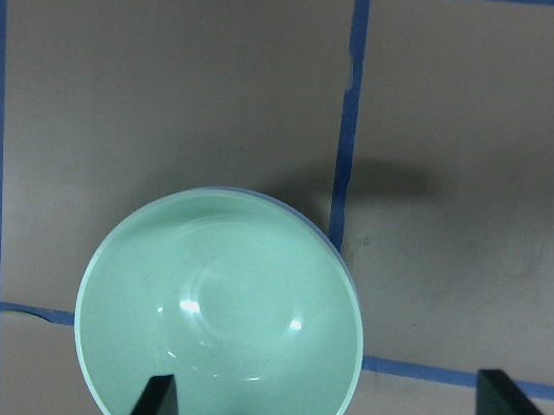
Q: In the actual world, the point at x=0, y=100 is how far from the point at x=410, y=185? Measure in inches. Round it. Format: JSON
A: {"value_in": 11}
Q: What depth would a depth sensor at the camera report for the point at x=388, y=186? Measure in inches. Round it. Format: JSON
A: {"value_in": 12}
Q: Depth to the point at x=0, y=100, please. Measure in inches. Round it. Format: JSON
A: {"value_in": 13}
Q: Estimate the distance between the camera and the point at x=410, y=185. Measure in inches. Round it. Format: JSON
A: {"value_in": 12}
Q: Please tell me the depth of the point at x=208, y=310 as seen from the camera. Measure in inches. Round it. Format: JSON
A: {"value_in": 13}
Q: please estimate depth for the point at x=418, y=209
Measure in inches. Round it. Format: JSON
A: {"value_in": 12}
Q: The point at x=388, y=186 and the point at x=317, y=353: distance? Measure in inches. Round it. Format: JSON
A: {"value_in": 4}
Q: More than 30 inches between the camera and the point at x=305, y=213? Format: JSON
A: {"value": false}
